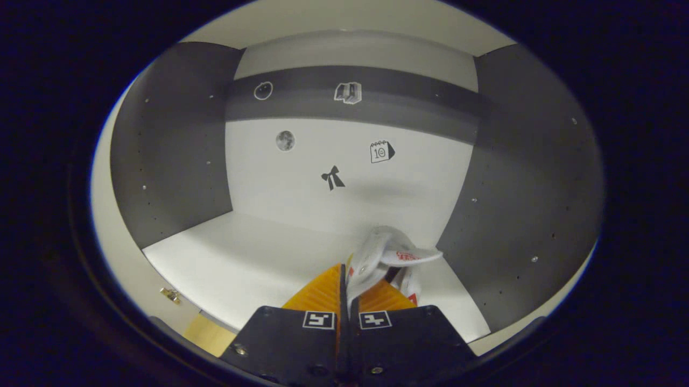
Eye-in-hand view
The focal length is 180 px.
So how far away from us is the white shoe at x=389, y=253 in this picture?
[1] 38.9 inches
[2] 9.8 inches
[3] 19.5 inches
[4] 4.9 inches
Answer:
4
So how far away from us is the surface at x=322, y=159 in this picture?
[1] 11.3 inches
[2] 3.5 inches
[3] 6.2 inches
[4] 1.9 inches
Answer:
1
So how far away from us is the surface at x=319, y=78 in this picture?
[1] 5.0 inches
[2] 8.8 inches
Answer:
2
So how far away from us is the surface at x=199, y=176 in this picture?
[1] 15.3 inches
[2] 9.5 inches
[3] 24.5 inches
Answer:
2
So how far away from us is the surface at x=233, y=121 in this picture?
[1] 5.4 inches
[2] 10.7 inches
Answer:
2
